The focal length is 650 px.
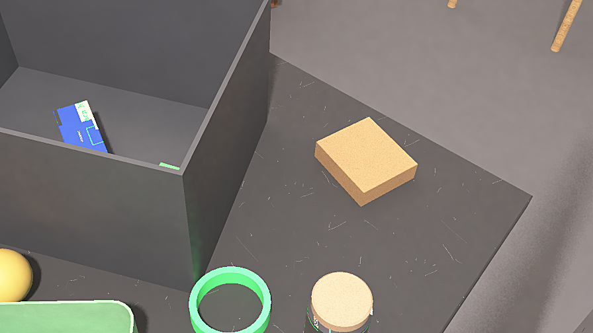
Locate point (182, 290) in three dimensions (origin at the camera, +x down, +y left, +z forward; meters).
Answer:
(0.146, 0.133, 0.760)

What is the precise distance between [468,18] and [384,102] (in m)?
0.546

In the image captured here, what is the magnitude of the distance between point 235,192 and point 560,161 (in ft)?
4.150

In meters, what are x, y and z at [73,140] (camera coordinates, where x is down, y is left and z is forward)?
(-0.034, 0.288, 0.833)

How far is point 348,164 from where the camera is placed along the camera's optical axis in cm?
86.4

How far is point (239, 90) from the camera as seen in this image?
739 millimetres

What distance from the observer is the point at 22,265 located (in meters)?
0.712

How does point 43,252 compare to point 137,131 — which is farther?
point 137,131

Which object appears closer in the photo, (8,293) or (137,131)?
(8,293)

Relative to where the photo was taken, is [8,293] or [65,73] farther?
[65,73]

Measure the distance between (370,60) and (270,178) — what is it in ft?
4.101

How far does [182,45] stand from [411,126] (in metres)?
1.106

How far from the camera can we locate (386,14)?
221.1 centimetres

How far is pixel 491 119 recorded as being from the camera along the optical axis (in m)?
1.905

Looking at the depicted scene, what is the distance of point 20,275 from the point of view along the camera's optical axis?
2.313ft

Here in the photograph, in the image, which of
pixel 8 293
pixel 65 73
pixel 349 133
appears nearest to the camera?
pixel 8 293

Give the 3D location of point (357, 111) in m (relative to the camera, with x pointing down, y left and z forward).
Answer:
(-0.083, -0.091, 0.976)

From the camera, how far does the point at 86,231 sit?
0.714 meters

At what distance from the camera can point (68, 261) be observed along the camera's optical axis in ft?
2.554

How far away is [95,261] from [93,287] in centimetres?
3.1

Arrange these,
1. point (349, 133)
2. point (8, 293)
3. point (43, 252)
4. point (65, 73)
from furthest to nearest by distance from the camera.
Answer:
point (65, 73)
point (349, 133)
point (43, 252)
point (8, 293)

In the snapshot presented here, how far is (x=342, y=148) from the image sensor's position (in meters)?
0.882

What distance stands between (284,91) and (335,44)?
1.139 m
